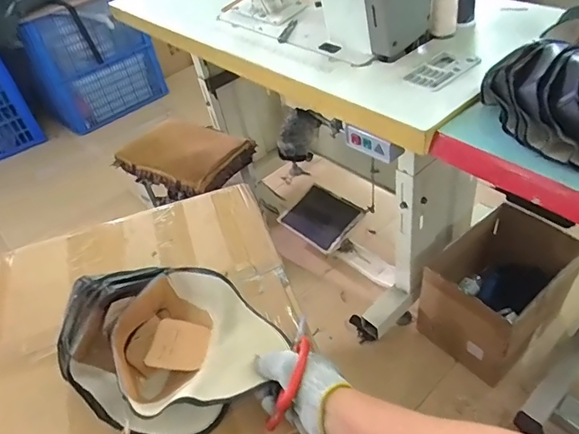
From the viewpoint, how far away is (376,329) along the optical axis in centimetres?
117.2

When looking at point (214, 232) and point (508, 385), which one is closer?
point (214, 232)

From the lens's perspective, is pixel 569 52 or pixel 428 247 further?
pixel 428 247

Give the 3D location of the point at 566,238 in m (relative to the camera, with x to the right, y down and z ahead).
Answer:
(0.679, 0.053, 1.043)

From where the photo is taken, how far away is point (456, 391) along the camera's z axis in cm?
117.5

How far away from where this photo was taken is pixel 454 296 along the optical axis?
103.8 centimetres

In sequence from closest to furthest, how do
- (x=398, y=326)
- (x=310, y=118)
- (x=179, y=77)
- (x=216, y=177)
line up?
(x=310, y=118), (x=216, y=177), (x=398, y=326), (x=179, y=77)

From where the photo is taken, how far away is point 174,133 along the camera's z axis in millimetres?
1289

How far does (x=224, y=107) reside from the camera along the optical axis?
1573mm

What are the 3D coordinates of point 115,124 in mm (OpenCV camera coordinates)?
(-926, -495, 2447)

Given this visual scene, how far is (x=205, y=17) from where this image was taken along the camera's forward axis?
1.18 m

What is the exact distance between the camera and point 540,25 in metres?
0.90

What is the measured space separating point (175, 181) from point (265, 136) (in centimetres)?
58.0

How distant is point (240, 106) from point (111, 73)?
1033 mm

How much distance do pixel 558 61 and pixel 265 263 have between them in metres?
0.51

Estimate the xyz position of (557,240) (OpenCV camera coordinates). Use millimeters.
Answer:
(674, 60, 1073)

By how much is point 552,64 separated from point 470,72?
0.653ft

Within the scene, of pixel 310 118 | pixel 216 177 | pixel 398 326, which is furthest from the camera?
pixel 398 326

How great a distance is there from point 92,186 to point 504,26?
6.193 ft

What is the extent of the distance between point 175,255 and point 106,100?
1829 mm

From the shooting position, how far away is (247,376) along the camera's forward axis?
514 mm

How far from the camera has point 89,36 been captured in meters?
2.12

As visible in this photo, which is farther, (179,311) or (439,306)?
(439,306)
